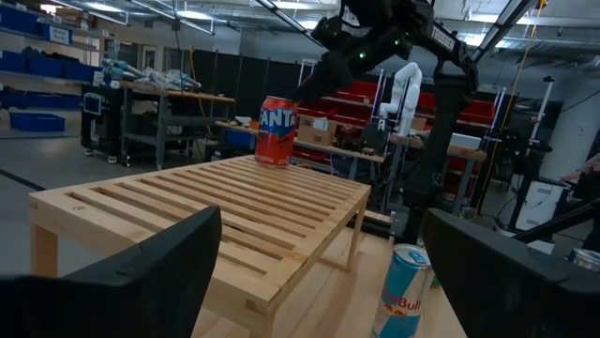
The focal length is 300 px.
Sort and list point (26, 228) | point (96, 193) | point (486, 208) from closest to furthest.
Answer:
point (96, 193) → point (26, 228) → point (486, 208)

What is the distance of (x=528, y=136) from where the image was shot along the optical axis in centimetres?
341.3

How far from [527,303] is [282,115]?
47.0cm

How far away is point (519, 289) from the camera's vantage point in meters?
0.068

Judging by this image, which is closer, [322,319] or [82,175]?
[322,319]

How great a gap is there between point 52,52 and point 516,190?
6.762 meters

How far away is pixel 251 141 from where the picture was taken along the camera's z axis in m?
3.478

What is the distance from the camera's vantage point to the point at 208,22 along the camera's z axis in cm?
493.1

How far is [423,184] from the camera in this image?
710 mm

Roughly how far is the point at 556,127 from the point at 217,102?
15.240ft

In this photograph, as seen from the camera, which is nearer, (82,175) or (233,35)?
(82,175)

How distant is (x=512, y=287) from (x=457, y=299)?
0.022 m

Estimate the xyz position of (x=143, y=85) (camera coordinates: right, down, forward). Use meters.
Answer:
(-1.801, -0.979, 3.436)

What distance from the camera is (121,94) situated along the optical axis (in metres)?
3.548

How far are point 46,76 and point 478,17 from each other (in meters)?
6.252

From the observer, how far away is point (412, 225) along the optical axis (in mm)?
745

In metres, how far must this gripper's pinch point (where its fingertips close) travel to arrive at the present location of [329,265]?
0.512

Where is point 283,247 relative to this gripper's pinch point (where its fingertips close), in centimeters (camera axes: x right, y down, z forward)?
(-2.6, 4.8, 16.1)

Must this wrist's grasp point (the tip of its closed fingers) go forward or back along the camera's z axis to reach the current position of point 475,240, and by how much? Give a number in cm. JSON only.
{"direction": "back", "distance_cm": 2.8}

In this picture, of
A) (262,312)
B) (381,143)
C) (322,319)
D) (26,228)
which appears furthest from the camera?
(381,143)

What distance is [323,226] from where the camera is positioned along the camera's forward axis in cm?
32.7

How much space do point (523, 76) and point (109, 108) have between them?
17.841ft

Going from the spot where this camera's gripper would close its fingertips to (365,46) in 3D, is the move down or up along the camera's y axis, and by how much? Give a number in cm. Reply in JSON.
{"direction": "up", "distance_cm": 22.2}

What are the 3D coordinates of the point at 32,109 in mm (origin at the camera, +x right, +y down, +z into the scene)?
(-4193, -971, 4668)

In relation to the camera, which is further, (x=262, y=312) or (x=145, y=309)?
(x=262, y=312)

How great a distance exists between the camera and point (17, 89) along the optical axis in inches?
177.87

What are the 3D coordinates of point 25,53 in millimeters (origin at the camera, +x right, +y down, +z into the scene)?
(-3951, -1698, 4302)
